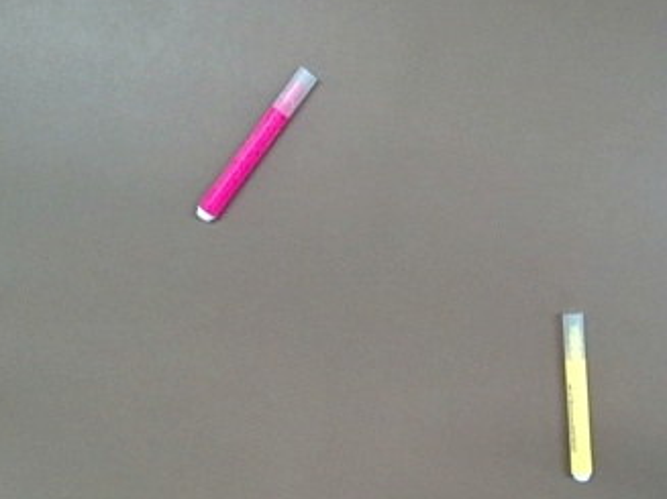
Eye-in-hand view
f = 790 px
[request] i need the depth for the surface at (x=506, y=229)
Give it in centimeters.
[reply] about 59.3 centimeters
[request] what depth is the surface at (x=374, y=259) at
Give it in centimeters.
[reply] about 60.1 centimeters
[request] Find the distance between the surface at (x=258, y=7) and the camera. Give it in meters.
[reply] about 0.593 meters
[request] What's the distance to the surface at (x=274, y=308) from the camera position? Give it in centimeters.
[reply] about 60.7 centimeters
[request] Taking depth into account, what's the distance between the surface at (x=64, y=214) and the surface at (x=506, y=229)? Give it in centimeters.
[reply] about 33.5 centimeters
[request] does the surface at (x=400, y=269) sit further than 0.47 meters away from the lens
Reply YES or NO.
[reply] YES
